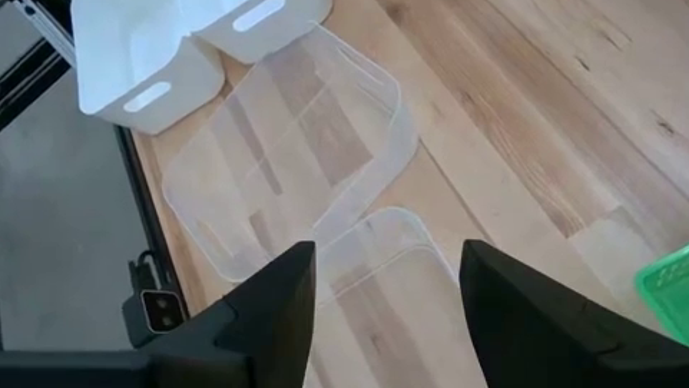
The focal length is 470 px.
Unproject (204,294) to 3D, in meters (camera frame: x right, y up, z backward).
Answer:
(-0.136, -0.097, -0.456)

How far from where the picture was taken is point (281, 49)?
505mm

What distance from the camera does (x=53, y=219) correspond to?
1.94m

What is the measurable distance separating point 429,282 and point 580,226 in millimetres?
118

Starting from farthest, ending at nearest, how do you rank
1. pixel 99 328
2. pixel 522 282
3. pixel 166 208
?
pixel 99 328 > pixel 166 208 > pixel 522 282

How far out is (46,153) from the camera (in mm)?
2101

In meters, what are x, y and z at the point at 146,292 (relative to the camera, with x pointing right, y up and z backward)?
(-0.178, -0.089, -0.423)

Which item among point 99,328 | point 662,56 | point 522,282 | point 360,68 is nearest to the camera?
point 522,282

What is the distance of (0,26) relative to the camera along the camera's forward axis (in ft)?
8.71

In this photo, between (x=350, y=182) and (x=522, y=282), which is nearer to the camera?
(x=522, y=282)

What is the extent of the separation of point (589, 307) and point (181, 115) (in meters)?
0.53

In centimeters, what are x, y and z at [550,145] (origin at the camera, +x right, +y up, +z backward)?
(15.9, 3.8, -35.7)

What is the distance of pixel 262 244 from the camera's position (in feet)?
1.45

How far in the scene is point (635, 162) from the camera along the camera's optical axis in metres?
0.33

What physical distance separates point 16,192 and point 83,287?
28.43 inches

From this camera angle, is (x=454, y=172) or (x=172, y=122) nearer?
(x=454, y=172)

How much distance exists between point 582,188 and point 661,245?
0.203 feet

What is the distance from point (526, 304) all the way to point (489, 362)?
0.02 metres

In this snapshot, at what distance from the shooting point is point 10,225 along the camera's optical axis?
6.738 feet

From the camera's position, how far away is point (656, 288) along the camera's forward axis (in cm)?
28.1

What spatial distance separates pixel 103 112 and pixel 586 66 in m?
0.47

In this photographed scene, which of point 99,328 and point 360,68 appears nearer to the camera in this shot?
point 360,68

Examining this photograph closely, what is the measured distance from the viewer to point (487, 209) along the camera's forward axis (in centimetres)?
36.4
